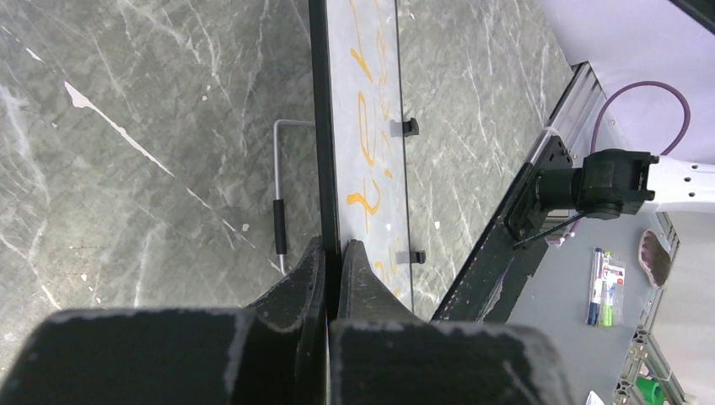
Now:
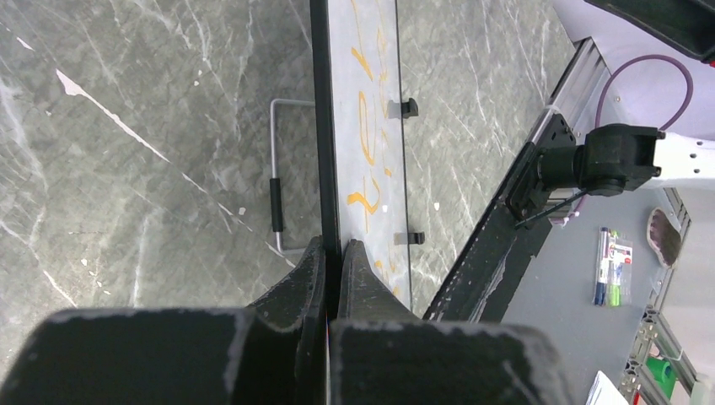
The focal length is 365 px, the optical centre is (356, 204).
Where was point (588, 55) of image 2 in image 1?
[585, 79]
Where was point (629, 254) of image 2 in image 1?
[621, 275]
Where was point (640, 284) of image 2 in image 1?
[631, 305]
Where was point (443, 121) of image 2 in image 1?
[446, 141]
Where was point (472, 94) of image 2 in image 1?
[474, 114]
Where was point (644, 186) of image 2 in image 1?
[641, 210]
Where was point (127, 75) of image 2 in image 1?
[136, 88]
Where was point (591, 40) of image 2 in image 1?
[588, 64]
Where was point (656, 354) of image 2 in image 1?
[645, 374]
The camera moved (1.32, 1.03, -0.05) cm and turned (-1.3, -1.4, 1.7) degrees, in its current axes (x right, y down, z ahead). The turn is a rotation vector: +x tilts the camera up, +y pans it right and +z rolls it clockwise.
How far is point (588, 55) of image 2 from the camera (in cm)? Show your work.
Same point in image 1: (585, 79)
Lens distortion: small
Without the rotation = (585, 79) rotated by (1.3, 1.4, -1.7) degrees = (596, 61)
Parallax in x = 596 - 588 = 8 px, too small to triangulate
Estimated depth ≈ 65.5 cm
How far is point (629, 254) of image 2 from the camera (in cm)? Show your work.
Same point in image 1: (621, 275)
Lens distortion: small
Without the rotation = (621, 275) rotated by (1.3, 1.4, -1.7) degrees = (636, 260)
Parallax in x = 636 - 629 = 7 px, too small to triangulate
Estimated depth ≈ 70.0 cm
